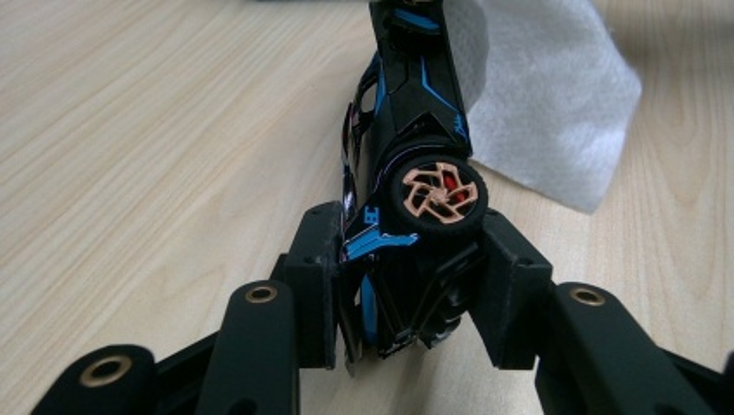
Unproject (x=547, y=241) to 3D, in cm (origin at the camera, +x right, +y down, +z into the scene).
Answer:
(7.2, 1.3, 15.0)

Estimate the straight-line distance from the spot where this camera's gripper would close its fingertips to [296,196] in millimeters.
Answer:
67

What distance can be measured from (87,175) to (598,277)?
22.6 centimetres

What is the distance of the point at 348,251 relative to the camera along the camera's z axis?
78 millimetres

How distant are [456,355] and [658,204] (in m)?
0.112

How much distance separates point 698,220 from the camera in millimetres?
153

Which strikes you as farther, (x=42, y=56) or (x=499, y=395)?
(x=42, y=56)

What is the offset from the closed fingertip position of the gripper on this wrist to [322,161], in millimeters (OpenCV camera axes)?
(-30, -29, 63)

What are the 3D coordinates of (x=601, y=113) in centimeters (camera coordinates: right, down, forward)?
(11.6, -4.7, 18.5)

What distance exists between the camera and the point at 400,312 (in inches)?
3.12

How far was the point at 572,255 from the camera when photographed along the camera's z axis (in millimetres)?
146

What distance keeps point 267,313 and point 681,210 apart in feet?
0.578

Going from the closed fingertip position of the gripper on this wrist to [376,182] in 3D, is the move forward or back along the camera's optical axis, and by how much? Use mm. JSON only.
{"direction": "back", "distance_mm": 34}

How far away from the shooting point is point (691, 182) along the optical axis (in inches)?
6.48

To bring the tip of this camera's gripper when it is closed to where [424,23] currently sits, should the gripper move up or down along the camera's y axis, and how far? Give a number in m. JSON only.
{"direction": "up", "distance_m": 0.055}

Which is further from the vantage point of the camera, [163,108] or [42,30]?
[42,30]

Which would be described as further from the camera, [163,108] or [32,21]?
[32,21]

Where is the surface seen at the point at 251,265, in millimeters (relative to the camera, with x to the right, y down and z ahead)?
(-45, 23, 147)

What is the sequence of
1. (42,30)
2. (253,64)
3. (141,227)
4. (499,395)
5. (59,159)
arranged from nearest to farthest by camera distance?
(499,395) < (141,227) < (59,159) < (253,64) < (42,30)

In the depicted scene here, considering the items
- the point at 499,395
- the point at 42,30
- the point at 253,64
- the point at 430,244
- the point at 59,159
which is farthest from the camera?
the point at 42,30

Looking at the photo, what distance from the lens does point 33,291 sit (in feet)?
0.470

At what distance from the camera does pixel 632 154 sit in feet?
0.573

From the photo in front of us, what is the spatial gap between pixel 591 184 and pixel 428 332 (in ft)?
0.407

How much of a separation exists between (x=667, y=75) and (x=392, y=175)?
219mm

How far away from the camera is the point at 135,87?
214mm

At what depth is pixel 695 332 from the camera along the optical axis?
0.128 m

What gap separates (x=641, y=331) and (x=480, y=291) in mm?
30
